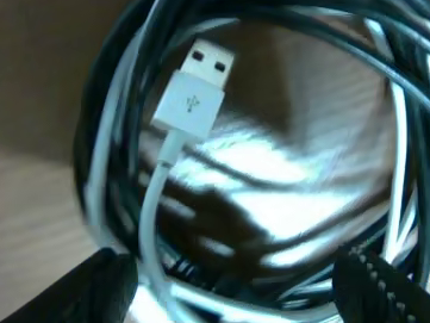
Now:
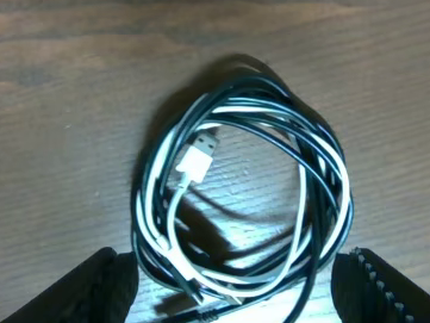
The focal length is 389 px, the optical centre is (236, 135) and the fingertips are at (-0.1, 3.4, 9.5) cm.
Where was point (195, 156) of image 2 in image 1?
[189, 92]
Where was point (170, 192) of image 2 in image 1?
[149, 165]
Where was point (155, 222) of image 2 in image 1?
[119, 230]
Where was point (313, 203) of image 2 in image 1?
[421, 154]
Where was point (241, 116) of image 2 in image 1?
out of view
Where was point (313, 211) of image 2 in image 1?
[421, 169]
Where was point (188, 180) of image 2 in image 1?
[179, 144]
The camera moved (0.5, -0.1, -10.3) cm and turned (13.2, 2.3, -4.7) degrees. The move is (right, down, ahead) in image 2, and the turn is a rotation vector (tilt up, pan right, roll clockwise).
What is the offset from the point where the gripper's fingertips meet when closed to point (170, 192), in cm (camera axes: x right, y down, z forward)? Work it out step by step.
Same point in image 1: (149, 165)
Lens distortion: small
With the camera's turn undone = (149, 165) rotated by (-13.2, -2.3, 4.7) degrees = (122, 251)
Shift in y = 251 − 192 = 59 px
Pixels from centre = 251 − 135 = 116 px
Depth = (focal length × move down − pixels from centre × move ahead) / shift = (389 × (-0.1) − 116 × (-10.3)) / 59 = (-38.9 − (-1194.8)) / 59 = 1155.9 / 59 = 19.6 cm
Right of the camera = (x − centre x) × depth / focal length = (170 − 236) × 19.6 / 389 = -3.3 cm
Down from the camera = (y − centre y) × depth / focal length = (192 − 135) × 19.6 / 389 = 2.9 cm
Offset = (right, down, depth) − fingertips = (-3.3, 2.9, 19.6) − (-0.1, 3.4, 9.5) = (-3.2, -0.5, 10.1) cm
Is that point where the fingertips would close? no
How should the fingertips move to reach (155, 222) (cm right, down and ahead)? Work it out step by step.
Same point in image 1: (119, 230)
Lens distortion: small
With the camera's turn undone = (119, 230) rotated by (-13.2, -2.3, 4.7) degrees = (79, 323)
Shift in y = 323 − 222 = 101 px
Pixels from centre = 323 − 135 = 188 px
Depth = (focal length × move down − pixels from centre × move ahead) / shift = (389 × (-0.1) − 188 × (-10.3)) / 101 = (-38.9 − (-1936.4)) / 101 = 1897.5 / 101 = 18.8 cm
Right of the camera = (x − centre x) × depth / focal length = (155 − 236) × 18.8 / 389 = -3.9 cm
Down from the camera = (y − centre y) × depth / focal length = (222 − 135) × 18.8 / 389 = 4.2 cm
Offset = (right, down, depth) − fingertips = (-3.9, 4.2, 18.8) − (-0.1, 3.4, 9.5) = (-3.8, 0.8, 9.3) cm
Is that point where the fingertips would close? no
